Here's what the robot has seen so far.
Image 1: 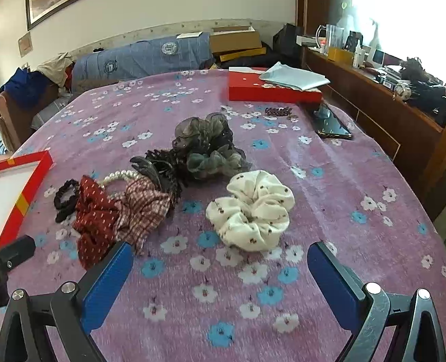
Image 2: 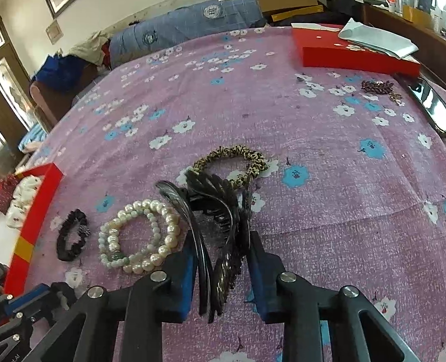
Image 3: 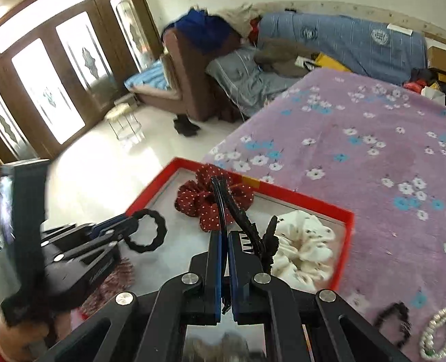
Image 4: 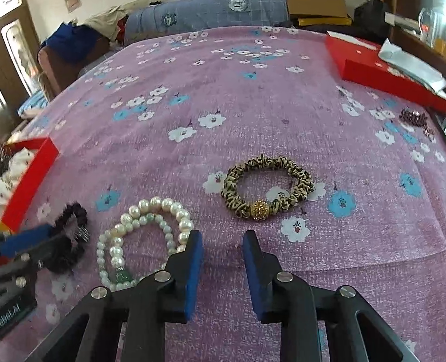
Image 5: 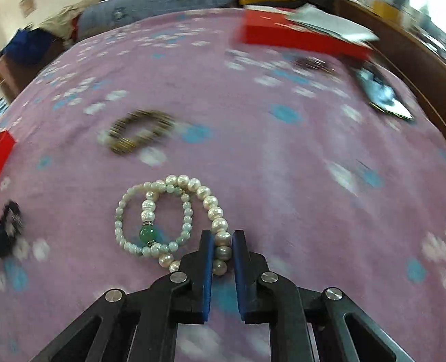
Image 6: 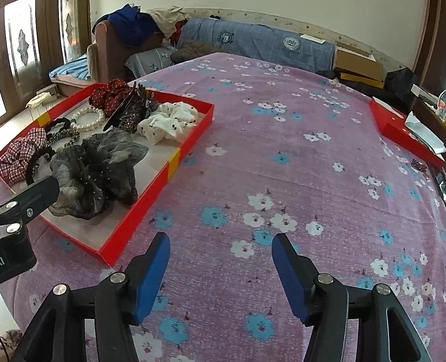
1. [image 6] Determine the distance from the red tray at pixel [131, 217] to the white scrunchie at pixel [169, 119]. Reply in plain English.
They're about 13.0 centimeters apart.
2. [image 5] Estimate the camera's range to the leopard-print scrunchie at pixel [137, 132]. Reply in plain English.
Somewhere near 19.0 centimeters.
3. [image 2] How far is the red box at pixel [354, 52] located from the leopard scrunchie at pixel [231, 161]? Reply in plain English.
Just about 28.1 centimeters.
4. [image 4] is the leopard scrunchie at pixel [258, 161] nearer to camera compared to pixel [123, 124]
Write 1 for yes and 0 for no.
1
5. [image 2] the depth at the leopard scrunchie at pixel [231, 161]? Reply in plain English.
19.2 centimeters from the camera.
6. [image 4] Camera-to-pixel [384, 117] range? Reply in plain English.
I'd say 19.6 centimeters.
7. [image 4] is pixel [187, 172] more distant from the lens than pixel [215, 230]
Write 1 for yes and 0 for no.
1
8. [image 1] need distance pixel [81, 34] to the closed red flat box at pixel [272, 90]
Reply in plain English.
It's about 232.5 centimeters.
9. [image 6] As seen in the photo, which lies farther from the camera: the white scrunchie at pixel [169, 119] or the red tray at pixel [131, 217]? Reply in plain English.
It would be the white scrunchie.
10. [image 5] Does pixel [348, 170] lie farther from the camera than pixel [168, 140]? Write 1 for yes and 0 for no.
0
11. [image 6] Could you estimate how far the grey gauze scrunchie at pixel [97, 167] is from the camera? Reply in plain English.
Maybe 16.9 centimeters.
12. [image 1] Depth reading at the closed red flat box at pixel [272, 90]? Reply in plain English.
Maybe 45.7 centimeters.
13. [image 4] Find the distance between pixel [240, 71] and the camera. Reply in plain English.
It's roughly 28.7 centimeters from the lens.
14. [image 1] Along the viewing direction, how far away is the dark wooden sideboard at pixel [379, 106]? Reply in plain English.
The depth is 44.5 centimeters.
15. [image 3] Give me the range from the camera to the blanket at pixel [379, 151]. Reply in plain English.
Its depth is about 28.3 centimeters.
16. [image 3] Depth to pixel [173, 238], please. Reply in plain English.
Roughly 25.1 centimeters from the viewpoint.
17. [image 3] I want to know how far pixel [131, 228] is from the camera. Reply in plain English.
20.9 centimeters, roughly.
